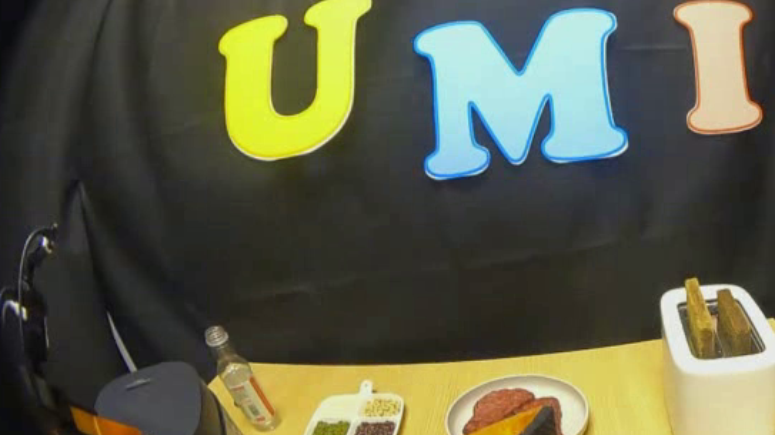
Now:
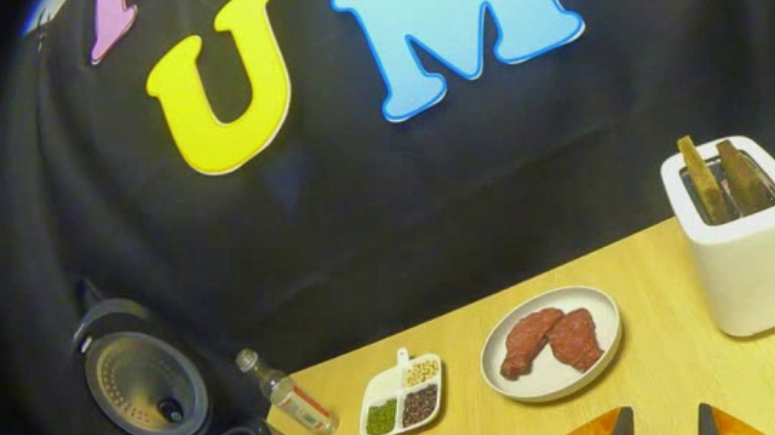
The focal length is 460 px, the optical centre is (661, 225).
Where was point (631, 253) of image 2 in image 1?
[612, 361]
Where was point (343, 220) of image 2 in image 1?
[350, 249]
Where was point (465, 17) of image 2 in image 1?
[527, 104]
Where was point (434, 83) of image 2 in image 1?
[479, 155]
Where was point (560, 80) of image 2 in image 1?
[590, 188]
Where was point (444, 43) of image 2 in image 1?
[500, 121]
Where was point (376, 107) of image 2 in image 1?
[419, 157]
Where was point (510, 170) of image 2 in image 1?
[520, 256]
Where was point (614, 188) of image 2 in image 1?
[612, 301]
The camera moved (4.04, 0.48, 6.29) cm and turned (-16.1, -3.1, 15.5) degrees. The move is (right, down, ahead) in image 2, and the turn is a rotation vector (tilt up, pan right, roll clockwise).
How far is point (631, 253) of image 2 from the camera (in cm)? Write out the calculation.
Match in image 1: (612, 361)
Lens distortion: too large to triangulate
Depth ≈ 71.1 cm
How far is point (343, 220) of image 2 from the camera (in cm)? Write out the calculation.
Match in image 1: (350, 249)
Lens distortion: too large to triangulate
Depth ≈ 65.9 cm
